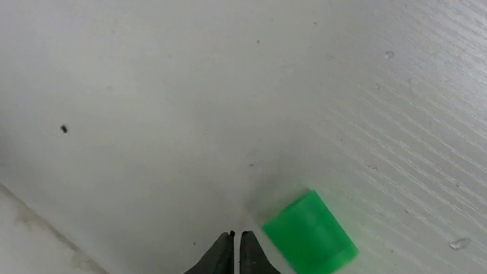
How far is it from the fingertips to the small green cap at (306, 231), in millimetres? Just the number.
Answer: 28
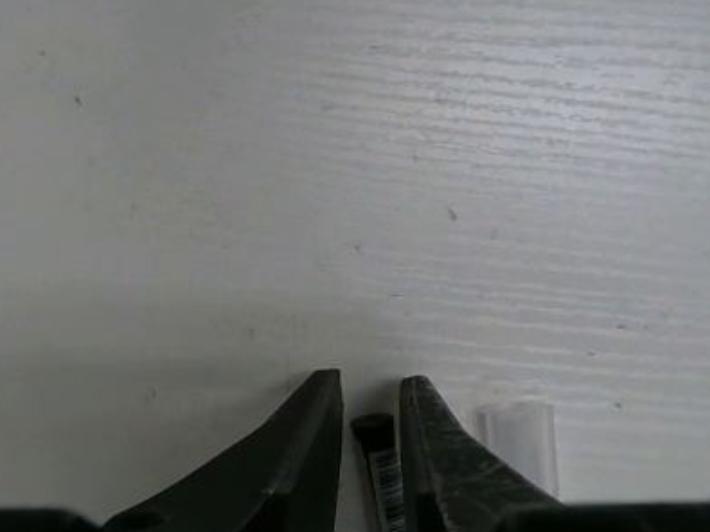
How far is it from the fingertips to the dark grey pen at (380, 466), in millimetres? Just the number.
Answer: 17
